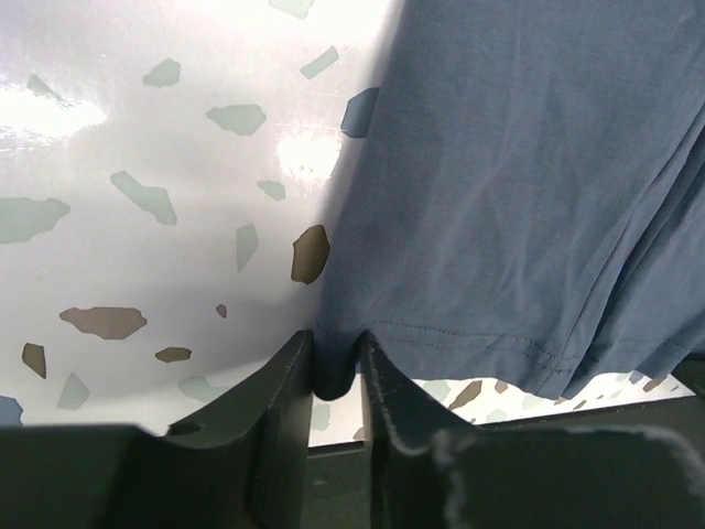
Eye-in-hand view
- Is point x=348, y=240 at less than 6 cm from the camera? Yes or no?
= no
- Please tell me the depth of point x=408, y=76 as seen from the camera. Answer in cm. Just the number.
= 11.3
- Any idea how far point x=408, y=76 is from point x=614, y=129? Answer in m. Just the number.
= 0.079
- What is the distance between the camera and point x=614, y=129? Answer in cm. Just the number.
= 14.3
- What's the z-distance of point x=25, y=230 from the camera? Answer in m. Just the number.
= 0.103
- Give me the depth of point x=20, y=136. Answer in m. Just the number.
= 0.094
